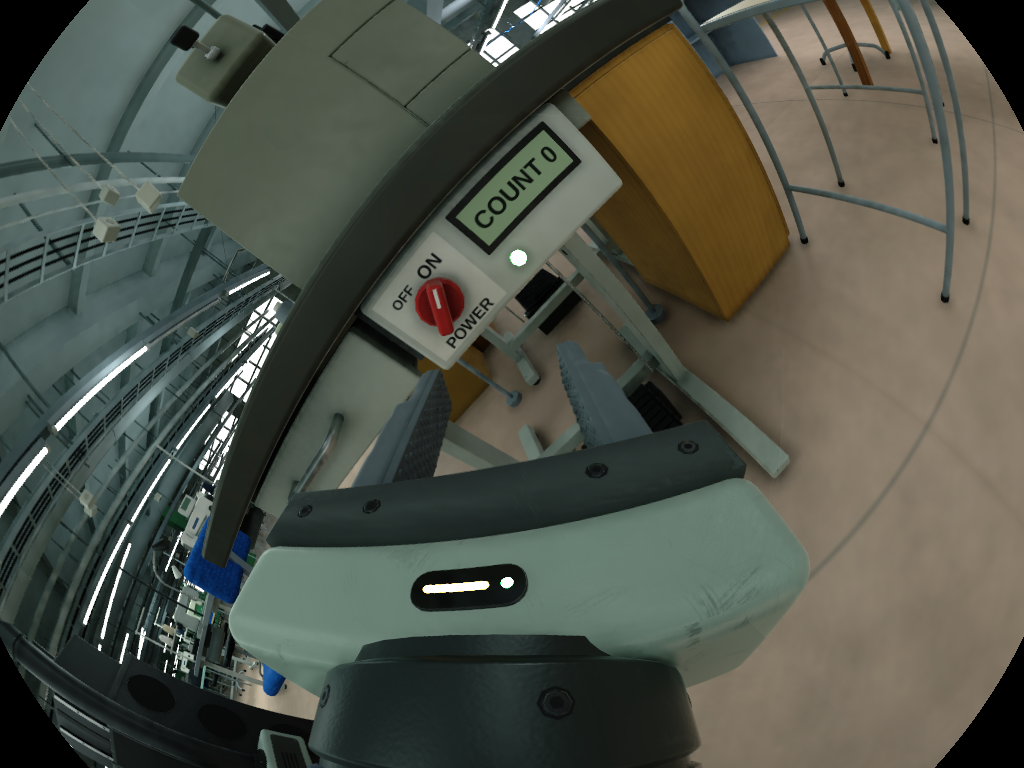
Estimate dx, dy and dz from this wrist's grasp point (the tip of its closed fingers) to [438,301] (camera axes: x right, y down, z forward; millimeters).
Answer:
(-39, -46, 16)

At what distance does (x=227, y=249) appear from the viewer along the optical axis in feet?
15.237

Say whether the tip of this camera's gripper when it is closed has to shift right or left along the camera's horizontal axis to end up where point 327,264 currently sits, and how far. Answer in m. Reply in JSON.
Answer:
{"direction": "left", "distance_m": 0.112}

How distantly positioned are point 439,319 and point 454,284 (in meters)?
0.029

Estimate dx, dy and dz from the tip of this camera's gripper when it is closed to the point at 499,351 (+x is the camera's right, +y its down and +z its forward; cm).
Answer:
(-6.0, -16.6, 161.4)

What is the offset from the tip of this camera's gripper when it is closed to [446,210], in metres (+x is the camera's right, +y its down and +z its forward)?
(-0.037, -0.108, 0.016)

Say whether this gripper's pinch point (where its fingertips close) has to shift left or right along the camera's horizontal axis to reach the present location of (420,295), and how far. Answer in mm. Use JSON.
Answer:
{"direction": "left", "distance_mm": 55}

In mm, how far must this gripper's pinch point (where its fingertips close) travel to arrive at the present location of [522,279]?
88

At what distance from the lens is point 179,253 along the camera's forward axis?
335.1cm

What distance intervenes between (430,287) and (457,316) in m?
0.035

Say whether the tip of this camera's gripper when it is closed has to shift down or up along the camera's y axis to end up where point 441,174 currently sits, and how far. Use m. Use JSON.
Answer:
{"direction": "up", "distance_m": 0.123}

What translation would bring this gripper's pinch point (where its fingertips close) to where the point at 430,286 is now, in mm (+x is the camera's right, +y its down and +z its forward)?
(-44, -55, 13)

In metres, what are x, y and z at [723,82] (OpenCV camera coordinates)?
(1.714, -2.444, 1.635)

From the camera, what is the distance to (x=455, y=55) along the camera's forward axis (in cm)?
18.9

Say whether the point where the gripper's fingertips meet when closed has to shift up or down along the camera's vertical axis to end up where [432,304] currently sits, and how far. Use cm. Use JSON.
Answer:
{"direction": "up", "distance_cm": 4.4}

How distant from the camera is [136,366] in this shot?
345.7 cm

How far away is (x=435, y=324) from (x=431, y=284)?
3.2cm

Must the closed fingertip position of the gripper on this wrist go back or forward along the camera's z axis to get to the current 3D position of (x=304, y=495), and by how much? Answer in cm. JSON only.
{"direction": "back", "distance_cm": 10.7}

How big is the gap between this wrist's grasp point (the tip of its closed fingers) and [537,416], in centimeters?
108.8

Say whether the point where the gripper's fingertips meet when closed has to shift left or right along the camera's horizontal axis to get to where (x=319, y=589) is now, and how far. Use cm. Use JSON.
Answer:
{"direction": "left", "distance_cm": 3.0}
